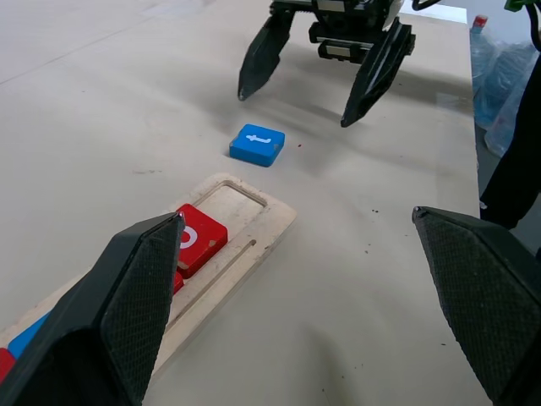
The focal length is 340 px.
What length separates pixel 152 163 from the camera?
22.2 centimetres

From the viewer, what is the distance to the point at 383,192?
0.703ft

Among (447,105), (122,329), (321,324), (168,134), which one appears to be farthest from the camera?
(447,105)

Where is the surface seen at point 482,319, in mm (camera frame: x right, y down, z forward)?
(44, 25, 70)

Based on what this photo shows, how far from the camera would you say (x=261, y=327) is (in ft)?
0.477

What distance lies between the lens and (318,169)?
22.7 cm

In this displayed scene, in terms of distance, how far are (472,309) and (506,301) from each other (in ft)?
0.035

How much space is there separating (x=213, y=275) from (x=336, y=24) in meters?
0.194

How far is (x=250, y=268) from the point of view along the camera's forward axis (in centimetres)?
16.4

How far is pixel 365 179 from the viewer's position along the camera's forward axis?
0.222 metres

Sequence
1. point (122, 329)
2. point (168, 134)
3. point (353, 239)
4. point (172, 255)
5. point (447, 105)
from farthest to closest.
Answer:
point (447, 105), point (168, 134), point (353, 239), point (172, 255), point (122, 329)

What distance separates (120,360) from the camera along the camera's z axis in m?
0.061

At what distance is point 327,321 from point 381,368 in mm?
28

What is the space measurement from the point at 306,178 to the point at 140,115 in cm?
14.4

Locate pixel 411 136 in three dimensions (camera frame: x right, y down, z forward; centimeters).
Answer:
(10.9, -5.2, 26.5)

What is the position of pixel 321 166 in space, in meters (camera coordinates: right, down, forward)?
(0.033, -0.025, 0.230)

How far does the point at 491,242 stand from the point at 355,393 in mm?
88

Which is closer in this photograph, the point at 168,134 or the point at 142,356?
the point at 142,356

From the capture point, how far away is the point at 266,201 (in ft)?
0.648

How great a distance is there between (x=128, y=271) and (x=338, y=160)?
19.0cm

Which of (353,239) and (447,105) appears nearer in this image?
(353,239)

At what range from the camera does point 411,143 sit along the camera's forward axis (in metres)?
0.258
